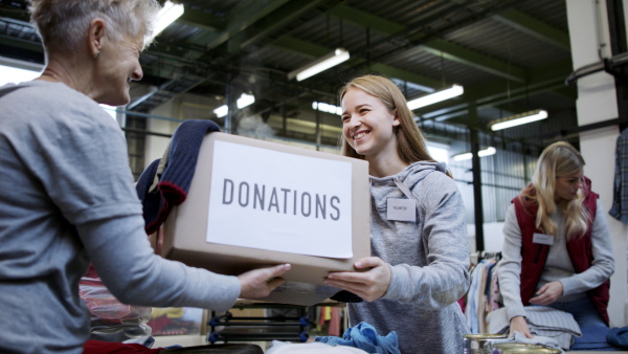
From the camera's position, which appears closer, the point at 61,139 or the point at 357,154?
the point at 61,139

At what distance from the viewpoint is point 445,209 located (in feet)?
3.97

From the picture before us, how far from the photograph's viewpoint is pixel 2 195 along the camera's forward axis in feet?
2.35

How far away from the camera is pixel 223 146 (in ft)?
2.91

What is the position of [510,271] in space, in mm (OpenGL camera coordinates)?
(943, -455, -2559)

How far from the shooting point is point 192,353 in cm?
91

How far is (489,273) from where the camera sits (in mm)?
4023

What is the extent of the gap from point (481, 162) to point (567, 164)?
10.6 m

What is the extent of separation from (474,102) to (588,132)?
699 cm

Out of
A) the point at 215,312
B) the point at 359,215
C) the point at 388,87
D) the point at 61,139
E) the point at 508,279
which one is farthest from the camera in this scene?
the point at 215,312

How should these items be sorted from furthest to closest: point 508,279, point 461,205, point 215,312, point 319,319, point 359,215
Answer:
point 319,319 → point 215,312 → point 508,279 → point 461,205 → point 359,215

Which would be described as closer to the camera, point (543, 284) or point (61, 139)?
point (61, 139)

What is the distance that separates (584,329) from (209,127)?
2220mm

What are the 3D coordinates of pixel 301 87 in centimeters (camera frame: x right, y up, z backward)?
(-20, 150, -893)

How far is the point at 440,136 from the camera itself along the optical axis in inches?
482

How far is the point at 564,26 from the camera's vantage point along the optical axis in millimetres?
8422

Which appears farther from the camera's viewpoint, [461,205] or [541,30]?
[541,30]

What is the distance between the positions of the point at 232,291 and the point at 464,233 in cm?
61

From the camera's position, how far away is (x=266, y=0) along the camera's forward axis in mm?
7074

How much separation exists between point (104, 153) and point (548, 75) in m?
10.4

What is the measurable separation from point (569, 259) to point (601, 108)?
1849 mm

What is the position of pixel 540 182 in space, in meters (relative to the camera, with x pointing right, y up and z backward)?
(1.12, -0.03, -2.64)

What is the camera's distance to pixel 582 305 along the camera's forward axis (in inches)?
99.9
